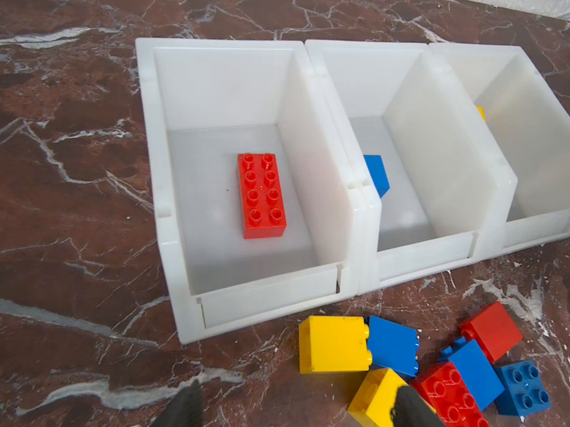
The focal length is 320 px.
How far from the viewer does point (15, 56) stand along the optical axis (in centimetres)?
28.8

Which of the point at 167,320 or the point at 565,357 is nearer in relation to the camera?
the point at 167,320

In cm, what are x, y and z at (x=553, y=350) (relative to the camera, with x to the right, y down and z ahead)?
(23.8, 11.4, 26.6)

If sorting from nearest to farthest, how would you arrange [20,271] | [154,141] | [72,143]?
[154,141] → [20,271] → [72,143]

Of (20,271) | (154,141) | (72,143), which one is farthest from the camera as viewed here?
(72,143)

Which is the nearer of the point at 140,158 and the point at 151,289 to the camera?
the point at 151,289

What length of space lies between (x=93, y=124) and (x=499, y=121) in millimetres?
403

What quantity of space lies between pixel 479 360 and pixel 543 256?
153mm

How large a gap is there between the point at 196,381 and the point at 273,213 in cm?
12.0

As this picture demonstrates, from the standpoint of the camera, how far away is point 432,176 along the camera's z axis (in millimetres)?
287

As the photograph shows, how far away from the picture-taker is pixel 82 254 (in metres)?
0.23

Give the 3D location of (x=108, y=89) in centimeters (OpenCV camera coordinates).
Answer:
(-15.7, -10.3, 29.3)

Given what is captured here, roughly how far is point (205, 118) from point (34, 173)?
13.3cm

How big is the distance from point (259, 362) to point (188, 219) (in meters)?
0.11

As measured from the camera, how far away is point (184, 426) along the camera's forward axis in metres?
0.08

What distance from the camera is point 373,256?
212 mm

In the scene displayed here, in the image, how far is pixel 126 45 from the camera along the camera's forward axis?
12.58 inches

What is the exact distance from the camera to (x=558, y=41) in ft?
1.70

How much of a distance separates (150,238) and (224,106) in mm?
118

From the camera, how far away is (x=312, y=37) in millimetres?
385

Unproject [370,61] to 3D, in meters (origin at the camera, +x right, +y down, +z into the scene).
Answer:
(0.075, -0.123, 0.275)

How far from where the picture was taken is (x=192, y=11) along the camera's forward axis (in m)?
0.36

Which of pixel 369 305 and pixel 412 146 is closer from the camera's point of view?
pixel 369 305
